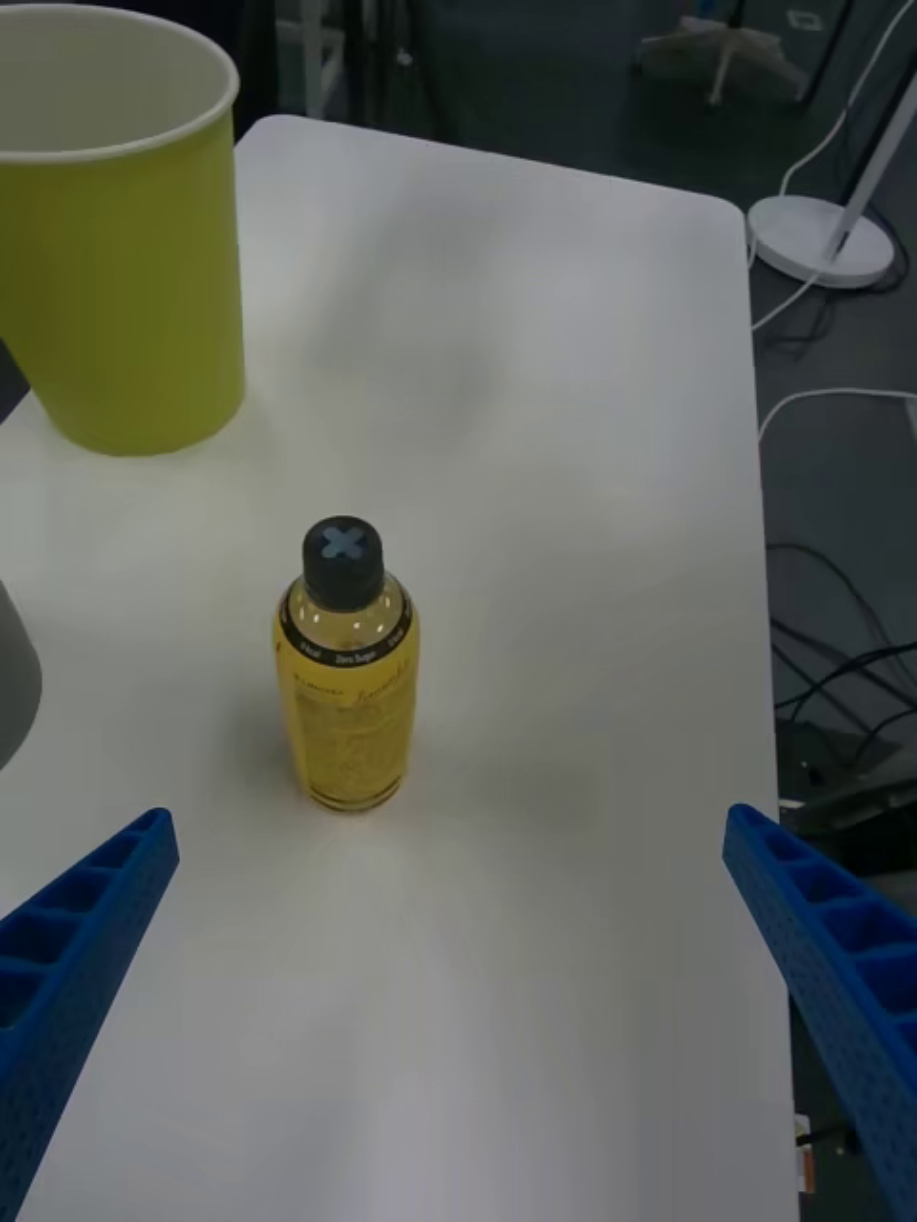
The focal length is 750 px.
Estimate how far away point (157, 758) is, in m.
0.438
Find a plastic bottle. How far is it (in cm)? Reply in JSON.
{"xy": [348, 678], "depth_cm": 30.2}
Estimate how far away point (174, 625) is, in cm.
49.2
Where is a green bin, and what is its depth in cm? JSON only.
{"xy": [127, 289], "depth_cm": 45.6}
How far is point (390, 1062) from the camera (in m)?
0.363
